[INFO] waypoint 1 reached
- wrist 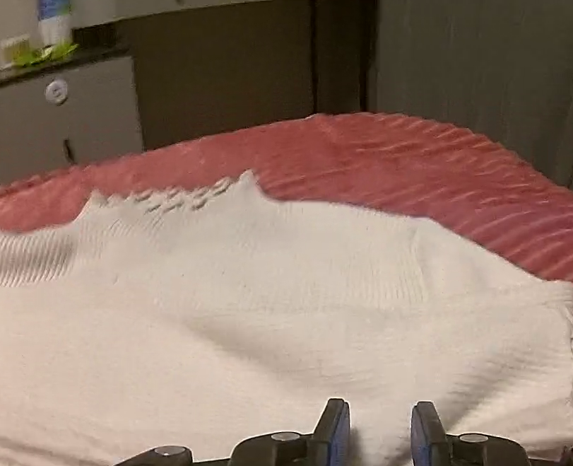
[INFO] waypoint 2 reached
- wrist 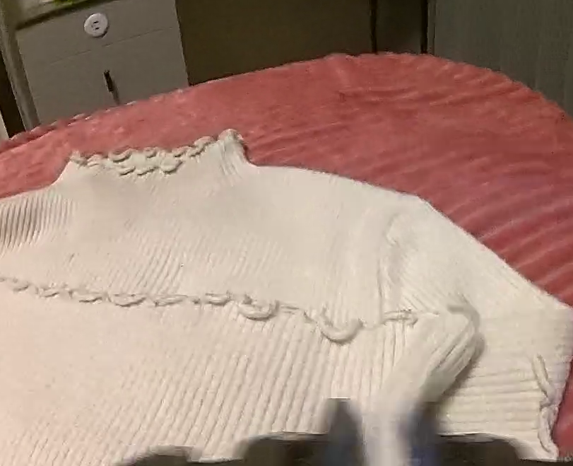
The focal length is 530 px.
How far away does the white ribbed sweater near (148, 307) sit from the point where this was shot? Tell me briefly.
Roughly 197 millimeters.
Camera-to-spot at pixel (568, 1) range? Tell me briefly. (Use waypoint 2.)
Roughly 894 millimeters.
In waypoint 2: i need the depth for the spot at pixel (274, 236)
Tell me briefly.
Close to 246 millimeters.
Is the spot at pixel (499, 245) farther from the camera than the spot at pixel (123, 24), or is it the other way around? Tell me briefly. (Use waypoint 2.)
The farther one is the spot at pixel (123, 24).
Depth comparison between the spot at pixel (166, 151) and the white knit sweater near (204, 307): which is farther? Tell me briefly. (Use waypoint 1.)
The spot at pixel (166, 151), I'd say.
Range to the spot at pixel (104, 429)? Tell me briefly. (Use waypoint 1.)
Roughly 181 millimeters from the viewpoint.
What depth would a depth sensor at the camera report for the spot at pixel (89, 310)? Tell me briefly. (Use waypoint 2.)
Around 216 millimeters.
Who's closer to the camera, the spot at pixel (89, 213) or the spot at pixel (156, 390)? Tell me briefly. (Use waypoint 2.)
Closer: the spot at pixel (156, 390)
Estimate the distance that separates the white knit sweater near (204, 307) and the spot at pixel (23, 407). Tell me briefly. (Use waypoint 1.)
Around 98 millimeters.
